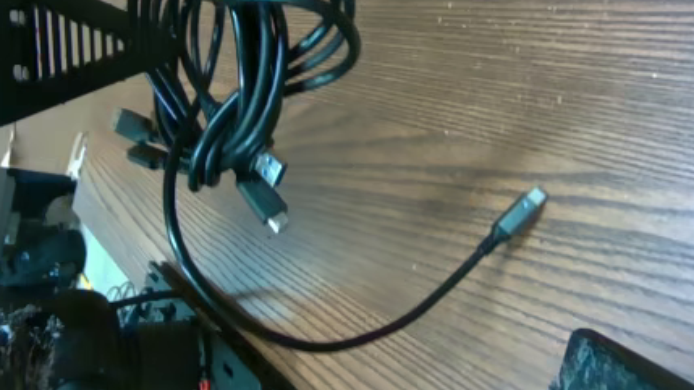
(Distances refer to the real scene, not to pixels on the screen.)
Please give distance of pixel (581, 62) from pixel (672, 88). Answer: 4.3 centimetres.
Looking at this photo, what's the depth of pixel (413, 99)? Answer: 33.8 centimetres.
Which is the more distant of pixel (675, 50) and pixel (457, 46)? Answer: Pixel (457, 46).
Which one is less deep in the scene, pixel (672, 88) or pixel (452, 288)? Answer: Pixel (672, 88).
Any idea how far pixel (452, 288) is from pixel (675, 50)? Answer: 15.9 centimetres.
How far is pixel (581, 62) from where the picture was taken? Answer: 26.2 centimetres.
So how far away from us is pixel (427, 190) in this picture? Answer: 32.4 centimetres.
